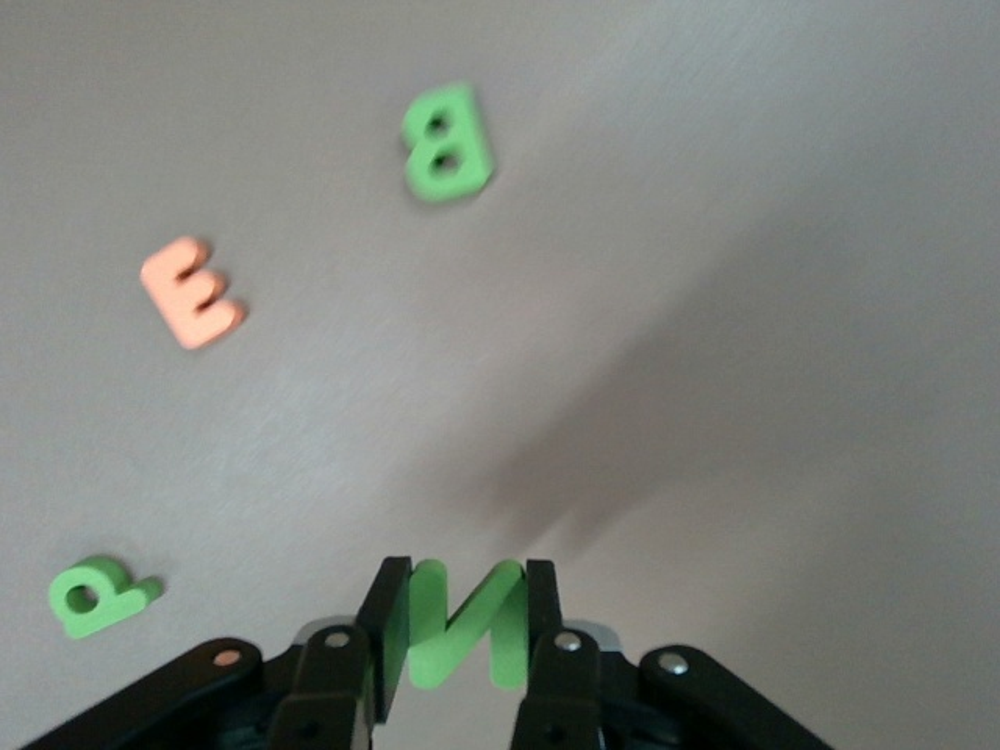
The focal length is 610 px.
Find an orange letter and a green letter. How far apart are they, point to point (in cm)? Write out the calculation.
Orange letter: pixel (185, 292), depth ≈ 19.6 cm
Green letter: pixel (449, 164), depth ≈ 19.5 cm
Offset in the image plane ≈ 9.5 cm
Depth offset = 19.6 − 19.5 = 0.1 cm
Straight-line distance = √(offset in the image plane² + depth offset²) = √(9.5² + 0.1²) = 9.5 cm
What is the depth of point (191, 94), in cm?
19.6
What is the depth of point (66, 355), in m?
0.206
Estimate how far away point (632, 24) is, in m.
0.191
